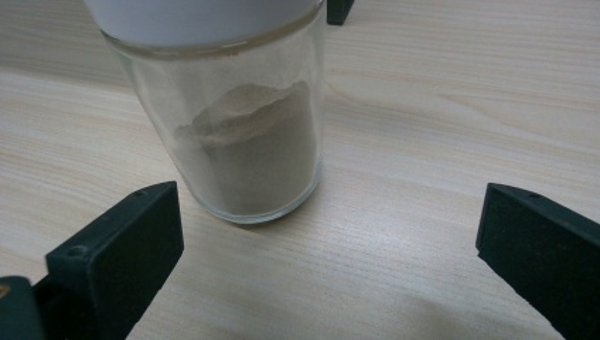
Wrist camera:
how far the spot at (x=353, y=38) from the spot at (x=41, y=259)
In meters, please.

0.249 m

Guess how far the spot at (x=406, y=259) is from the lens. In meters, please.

0.138 m

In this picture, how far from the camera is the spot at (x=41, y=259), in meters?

0.146 m

